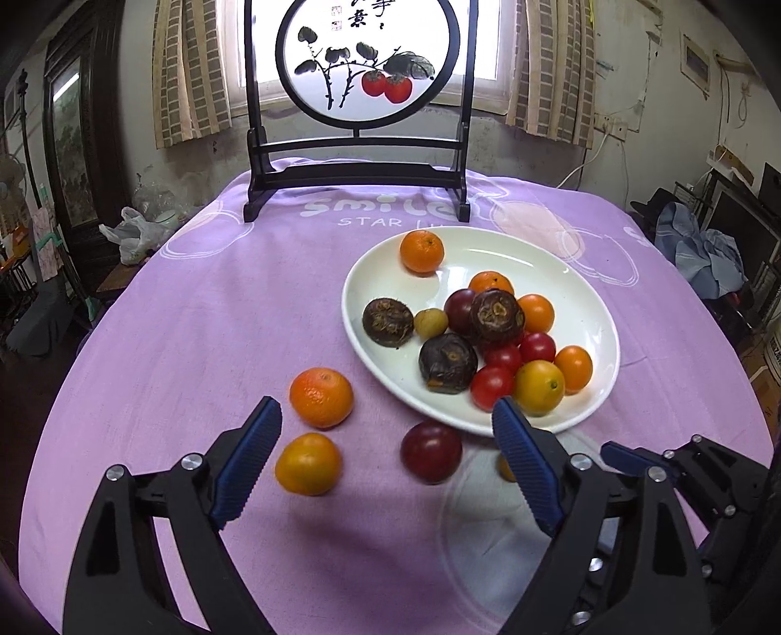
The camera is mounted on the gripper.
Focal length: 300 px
Prompt: Any idea how wide the mandarin @ [321, 397] is? Answer in cm. Round it.
Response: ~4 cm

Prompt: What's the range from the camera to the dark plum @ [431, 451]? Answer in cm. Round it.
Response: ~16 cm

Prompt: Which is farther from the spot the photo was taken from, the mandarin @ [321, 397] or the black-framed round painted screen @ [361, 98]?
Response: The black-framed round painted screen

Prompt: How do the purple cloth @ [195, 318] and the orange-yellow fruit @ [308, 463] compare, which is closer to the camera?
Response: The orange-yellow fruit

Prompt: How much distance lies between the dark plum @ [431, 451] and the white plate @ [561, 285], point to point? Answer in cm. Round it.
Response: ~24 cm

